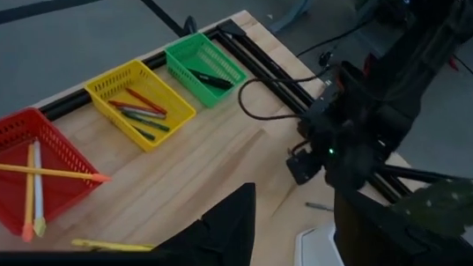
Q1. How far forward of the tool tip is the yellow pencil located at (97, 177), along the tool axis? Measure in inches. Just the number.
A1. 10.2

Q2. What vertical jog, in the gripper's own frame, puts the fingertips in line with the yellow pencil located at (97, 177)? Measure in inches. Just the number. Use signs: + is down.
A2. 4.5

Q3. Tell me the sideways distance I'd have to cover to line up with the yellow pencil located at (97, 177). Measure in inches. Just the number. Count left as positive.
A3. 10.0

